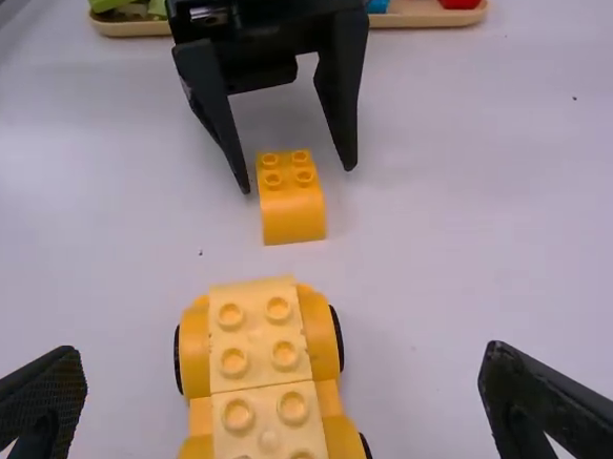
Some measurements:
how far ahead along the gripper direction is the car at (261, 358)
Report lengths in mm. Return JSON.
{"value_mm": 28}
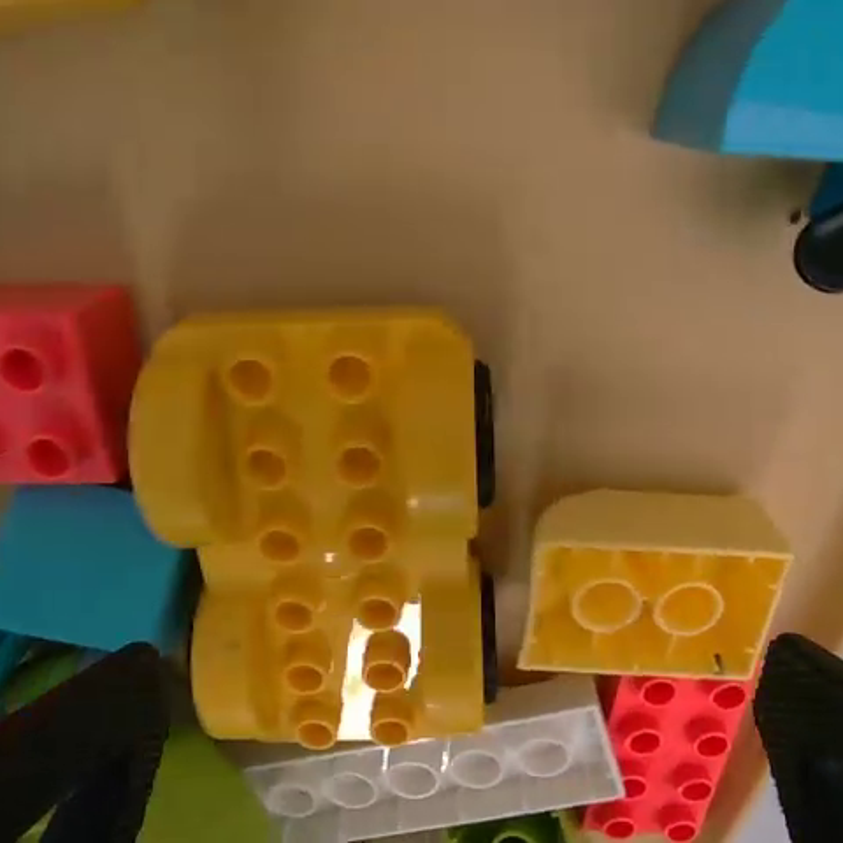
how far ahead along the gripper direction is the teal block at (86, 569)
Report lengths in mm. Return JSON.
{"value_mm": 31}
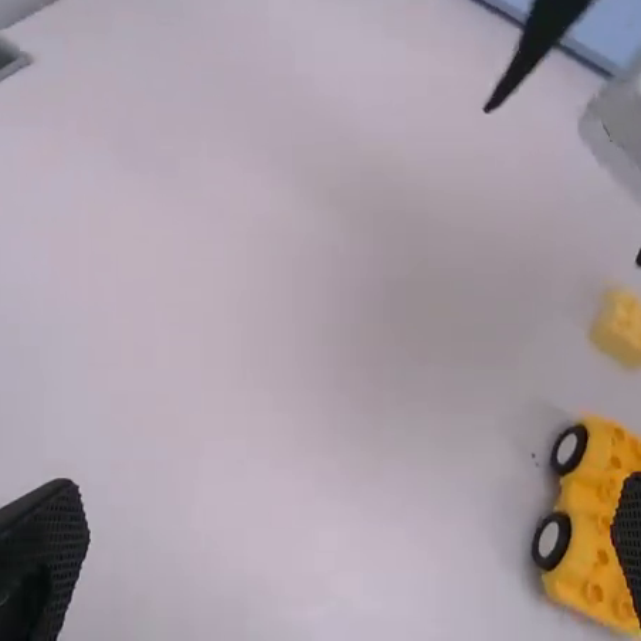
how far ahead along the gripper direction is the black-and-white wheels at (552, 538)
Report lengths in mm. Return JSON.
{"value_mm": 114}
